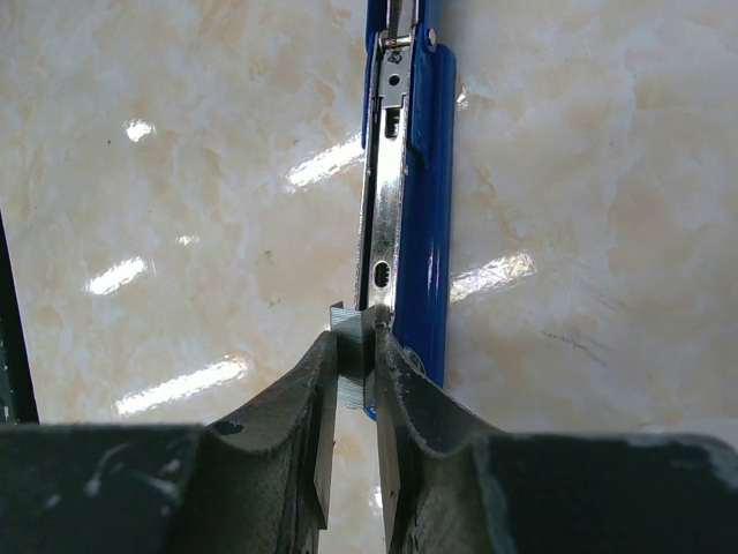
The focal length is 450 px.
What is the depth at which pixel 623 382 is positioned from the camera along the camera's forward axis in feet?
0.510

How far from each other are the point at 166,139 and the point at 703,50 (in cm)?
24.1

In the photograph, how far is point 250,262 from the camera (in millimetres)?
219

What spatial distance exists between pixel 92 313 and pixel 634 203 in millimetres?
282

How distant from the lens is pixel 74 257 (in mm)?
272

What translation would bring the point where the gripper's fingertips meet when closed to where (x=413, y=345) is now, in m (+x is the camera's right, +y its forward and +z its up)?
(0.020, 0.018, -0.004)

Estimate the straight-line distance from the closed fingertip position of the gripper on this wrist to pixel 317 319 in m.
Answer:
0.058

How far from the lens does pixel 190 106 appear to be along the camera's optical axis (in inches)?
9.35

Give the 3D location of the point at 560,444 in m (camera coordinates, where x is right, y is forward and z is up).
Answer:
(0.014, 0.034, -0.012)

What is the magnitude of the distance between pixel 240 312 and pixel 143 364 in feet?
0.240

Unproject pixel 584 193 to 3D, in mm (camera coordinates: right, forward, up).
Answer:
(77, 162, 31)

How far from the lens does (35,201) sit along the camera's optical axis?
289mm

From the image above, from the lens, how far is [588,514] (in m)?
0.031

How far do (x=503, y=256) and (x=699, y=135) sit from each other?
0.244ft

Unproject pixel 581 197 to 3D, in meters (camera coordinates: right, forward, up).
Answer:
(0.077, 0.162, 0.030)

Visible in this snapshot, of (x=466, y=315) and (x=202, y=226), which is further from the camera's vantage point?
(x=202, y=226)

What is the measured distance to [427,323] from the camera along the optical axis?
0.170 m

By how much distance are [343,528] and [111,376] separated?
15.9 centimetres

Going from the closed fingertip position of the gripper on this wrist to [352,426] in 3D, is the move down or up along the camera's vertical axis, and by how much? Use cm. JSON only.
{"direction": "down", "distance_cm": 4.3}

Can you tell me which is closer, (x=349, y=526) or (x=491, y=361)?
(x=491, y=361)

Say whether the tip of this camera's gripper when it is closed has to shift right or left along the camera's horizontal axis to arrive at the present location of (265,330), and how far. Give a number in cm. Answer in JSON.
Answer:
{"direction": "left", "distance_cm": 4.5}

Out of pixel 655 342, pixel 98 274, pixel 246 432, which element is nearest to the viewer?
pixel 246 432

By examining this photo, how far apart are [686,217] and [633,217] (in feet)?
0.051

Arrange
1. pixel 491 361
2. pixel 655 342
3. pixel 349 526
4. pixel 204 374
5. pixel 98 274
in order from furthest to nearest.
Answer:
pixel 98 274 > pixel 204 374 > pixel 349 526 > pixel 491 361 > pixel 655 342

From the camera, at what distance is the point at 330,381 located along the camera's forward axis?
0.121 metres

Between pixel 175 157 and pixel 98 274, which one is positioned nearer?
pixel 175 157

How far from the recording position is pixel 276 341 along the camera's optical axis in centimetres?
21.3
